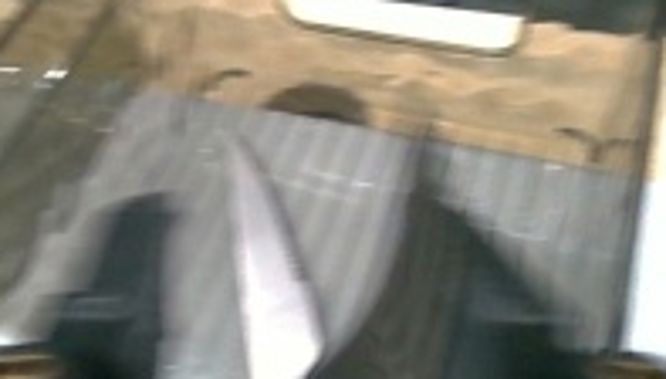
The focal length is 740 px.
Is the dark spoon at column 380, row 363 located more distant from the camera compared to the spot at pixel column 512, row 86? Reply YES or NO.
NO

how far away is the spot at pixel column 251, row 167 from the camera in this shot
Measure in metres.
0.276 metres

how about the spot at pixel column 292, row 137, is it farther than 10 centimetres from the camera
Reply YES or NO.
YES

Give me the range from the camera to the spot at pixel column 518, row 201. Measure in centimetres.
26.2 centimetres

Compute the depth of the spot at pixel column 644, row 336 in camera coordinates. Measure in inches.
8.9 inches

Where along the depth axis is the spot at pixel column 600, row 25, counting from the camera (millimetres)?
244 millimetres

